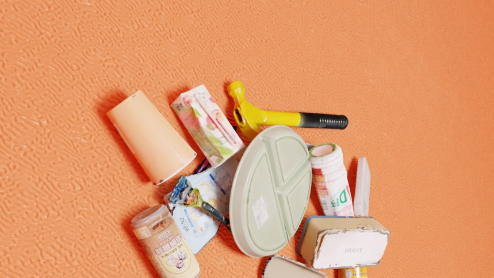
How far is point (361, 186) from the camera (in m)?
1.081
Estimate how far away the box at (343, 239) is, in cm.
99.5
